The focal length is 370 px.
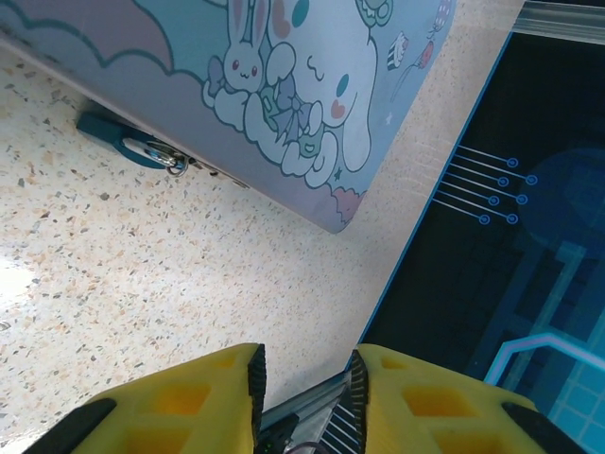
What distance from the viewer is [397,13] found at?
13.5 centimetres

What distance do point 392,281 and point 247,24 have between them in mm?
656

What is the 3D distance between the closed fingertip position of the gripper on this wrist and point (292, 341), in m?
0.312

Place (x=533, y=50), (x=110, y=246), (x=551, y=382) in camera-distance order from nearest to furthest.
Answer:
(x=110, y=246)
(x=551, y=382)
(x=533, y=50)

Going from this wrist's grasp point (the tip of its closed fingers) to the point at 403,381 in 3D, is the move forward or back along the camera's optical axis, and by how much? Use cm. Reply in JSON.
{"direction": "back", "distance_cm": 2.3}

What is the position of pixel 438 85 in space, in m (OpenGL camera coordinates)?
(0.161, 0.167, -0.435)

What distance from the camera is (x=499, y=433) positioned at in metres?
0.055

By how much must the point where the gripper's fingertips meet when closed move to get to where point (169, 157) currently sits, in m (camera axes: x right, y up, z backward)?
(-0.045, 0.057, -0.028)

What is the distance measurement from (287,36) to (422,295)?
25.15 inches

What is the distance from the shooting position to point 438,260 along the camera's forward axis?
667 millimetres

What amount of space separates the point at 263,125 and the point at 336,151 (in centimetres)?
4.6

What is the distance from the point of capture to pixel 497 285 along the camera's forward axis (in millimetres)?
618

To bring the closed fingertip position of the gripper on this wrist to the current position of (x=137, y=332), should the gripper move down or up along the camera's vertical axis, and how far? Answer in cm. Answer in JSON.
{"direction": "down", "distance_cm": 2.4}

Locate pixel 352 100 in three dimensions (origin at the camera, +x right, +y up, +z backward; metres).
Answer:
(0.018, 0.046, -0.136)

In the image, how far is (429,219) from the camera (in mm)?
687

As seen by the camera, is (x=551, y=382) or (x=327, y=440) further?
(x=327, y=440)

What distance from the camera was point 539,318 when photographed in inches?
23.00

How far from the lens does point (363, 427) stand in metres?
0.081

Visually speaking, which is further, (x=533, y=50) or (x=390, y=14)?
(x=533, y=50)

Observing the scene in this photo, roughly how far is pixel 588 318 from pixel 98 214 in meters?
0.675

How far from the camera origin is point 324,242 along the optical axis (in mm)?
355

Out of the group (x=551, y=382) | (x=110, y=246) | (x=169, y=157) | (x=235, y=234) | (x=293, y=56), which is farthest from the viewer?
(x=551, y=382)

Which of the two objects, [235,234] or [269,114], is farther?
[235,234]

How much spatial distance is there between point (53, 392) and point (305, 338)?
0.282 meters

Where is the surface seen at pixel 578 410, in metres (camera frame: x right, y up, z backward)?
(0.408, -0.273, -0.540)

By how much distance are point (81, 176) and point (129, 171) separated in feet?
0.067

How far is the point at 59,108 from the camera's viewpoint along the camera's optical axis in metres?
0.127
